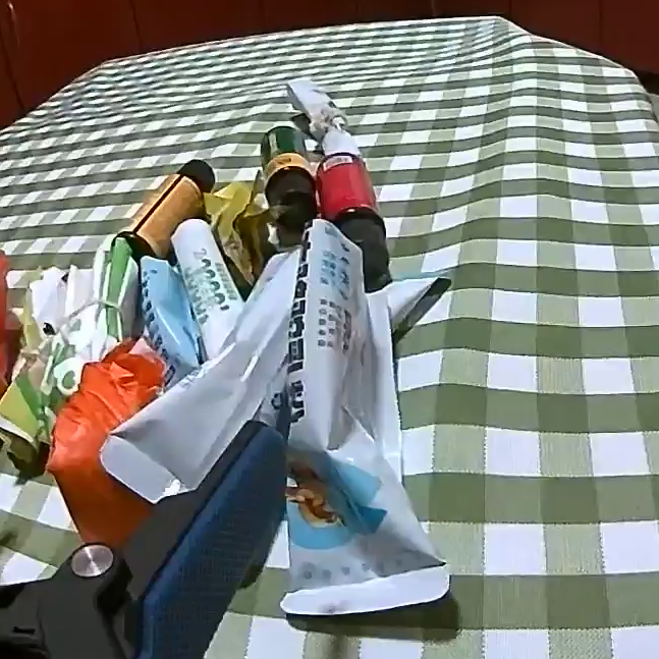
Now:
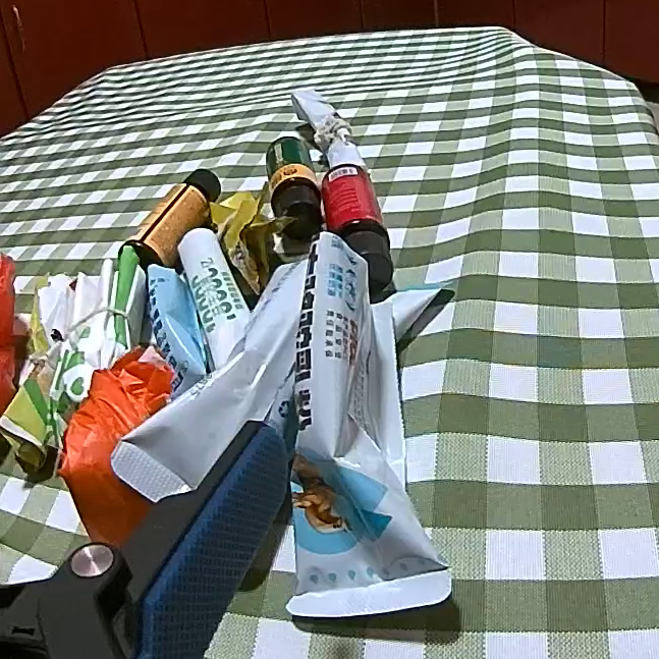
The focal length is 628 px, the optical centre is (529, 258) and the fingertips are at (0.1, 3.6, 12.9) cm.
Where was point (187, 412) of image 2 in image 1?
[178, 404]
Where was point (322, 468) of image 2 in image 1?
[314, 460]
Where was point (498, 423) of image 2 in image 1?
[496, 414]
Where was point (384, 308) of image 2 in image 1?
[379, 297]
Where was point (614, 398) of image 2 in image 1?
[615, 388]
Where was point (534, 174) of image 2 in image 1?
[532, 162]
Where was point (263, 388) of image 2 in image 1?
[255, 380]
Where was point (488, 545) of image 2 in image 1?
[486, 539]
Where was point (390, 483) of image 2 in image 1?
[385, 476]
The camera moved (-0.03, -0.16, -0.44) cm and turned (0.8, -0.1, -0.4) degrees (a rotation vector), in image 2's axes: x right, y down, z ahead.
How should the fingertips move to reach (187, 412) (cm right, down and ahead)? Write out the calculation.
Match in image 1: (178, 404)
Lens distortion: too large to triangulate
Depth ≈ 13.7 cm
Right of the camera ≈ -8.6 cm
Down from the camera ≈ 3.8 cm
Offset = (right, down, depth) - fingertips = (-8.6, 3.8, 13.7) - (0.1, 3.6, 12.9) = (-8.7, 0.2, 0.8) cm
Between the fingers? no
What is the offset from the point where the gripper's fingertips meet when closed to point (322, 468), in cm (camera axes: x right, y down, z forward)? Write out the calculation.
Match in image 1: (314, 460)
Lens distortion: too large to triangulate
Depth ≈ 13.5 cm
Right of the camera ≈ -4.8 cm
Down from the camera ≈ 4.9 cm
Offset = (right, down, depth) - fingertips = (-4.8, 4.9, 13.5) - (0.1, 3.6, 12.9) = (-4.9, 1.3, 0.6) cm
Between the fingers? maybe
